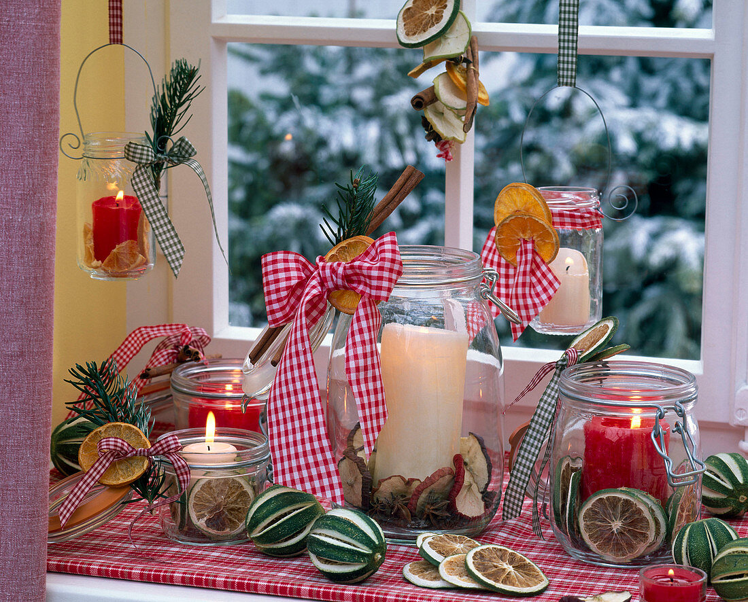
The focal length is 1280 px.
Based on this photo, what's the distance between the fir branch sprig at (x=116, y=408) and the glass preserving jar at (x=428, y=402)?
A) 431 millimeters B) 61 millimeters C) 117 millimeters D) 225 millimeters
D)
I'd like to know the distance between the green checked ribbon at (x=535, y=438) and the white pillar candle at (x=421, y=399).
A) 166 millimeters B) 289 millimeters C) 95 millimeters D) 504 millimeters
C)
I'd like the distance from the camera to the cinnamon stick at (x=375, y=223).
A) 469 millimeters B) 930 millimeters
B)
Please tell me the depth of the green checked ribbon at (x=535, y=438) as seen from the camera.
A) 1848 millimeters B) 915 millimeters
B)
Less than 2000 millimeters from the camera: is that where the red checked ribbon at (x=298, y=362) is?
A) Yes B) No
A)
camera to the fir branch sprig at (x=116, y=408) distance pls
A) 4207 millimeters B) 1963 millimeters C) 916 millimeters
C)
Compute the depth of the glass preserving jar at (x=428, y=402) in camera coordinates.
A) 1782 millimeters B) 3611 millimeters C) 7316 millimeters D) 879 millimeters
D)
